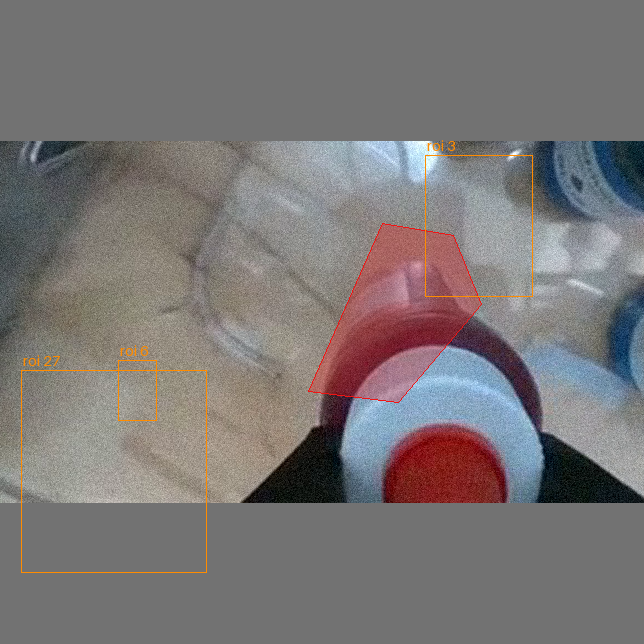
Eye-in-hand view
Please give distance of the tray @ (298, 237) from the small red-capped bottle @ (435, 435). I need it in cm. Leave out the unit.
13.7

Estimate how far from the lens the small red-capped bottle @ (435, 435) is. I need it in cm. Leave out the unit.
8.8

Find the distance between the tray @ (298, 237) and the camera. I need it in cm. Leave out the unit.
21.8

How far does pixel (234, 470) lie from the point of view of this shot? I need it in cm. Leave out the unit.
23.0

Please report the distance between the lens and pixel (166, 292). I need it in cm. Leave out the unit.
22.5

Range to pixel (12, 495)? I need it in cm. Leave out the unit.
24.0

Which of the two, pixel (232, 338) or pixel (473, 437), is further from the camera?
pixel (232, 338)

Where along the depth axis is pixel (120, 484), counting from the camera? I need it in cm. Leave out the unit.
23.5

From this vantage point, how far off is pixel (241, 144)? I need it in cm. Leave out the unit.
21.6

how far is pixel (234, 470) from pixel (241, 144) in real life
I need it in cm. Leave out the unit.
10.1

